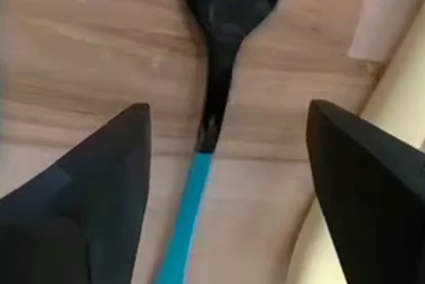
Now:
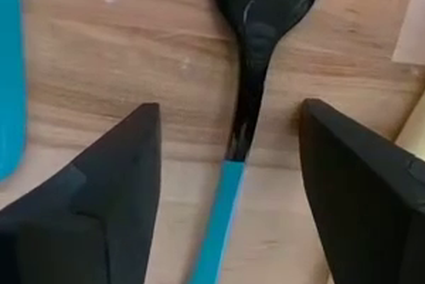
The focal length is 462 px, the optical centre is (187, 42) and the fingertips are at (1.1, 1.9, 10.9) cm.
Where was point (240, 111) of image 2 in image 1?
[208, 106]
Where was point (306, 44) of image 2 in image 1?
[270, 42]
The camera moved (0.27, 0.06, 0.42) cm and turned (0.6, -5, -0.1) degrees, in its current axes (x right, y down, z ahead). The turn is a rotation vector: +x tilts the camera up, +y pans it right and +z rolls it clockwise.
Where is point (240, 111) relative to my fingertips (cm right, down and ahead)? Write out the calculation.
Same point in image 1: (208, 106)
Lens distortion: small
With the camera's turn undone = (208, 106) rotated by (-0.6, 5, 0.1) degrees = (249, 112)
Parallax in x = 249 - 240 = 9 px, too small to triangulate
Estimated depth ≈ 10.8 cm
Right of the camera = (x - centre x) * depth / focal length = (240 - 187) * 10.8 / 462 = 1.2 cm
Down from the camera = (y - centre y) * depth / focal length = (111 - 42) * 10.8 / 462 = 1.6 cm
From the fingertips = (right, down, depth) - fingertips = (1.2, 1.6, 10.8) - (1.1, 1.9, 10.9) = (0.1, -0.3, -0.1) cm
Between the fingers? yes
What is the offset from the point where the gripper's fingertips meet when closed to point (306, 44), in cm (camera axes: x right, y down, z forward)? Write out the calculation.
Same point in image 1: (270, 42)
Lens distortion: small
With the camera's turn undone = (270, 42) rotated by (-0.6, 5, 0.1) degrees = (312, 47)
Parallax in x = 312 - 306 = 6 px, too small to triangulate
Estimated depth ≈ 10.7 cm
Right of the camera = (x - centre x) * depth / focal length = (306 - 187) * 10.7 / 462 = 2.8 cm
Down from the camera = (y - centre y) * depth / focal length = (44 - 42) * 10.7 / 462 = 0.0 cm
From the fingertips = (right, down, depth) - fingertips = (2.8, 0.0, 10.7) - (1.1, 1.9, 10.9) = (1.7, -1.9, -0.2) cm
Between the fingers? maybe
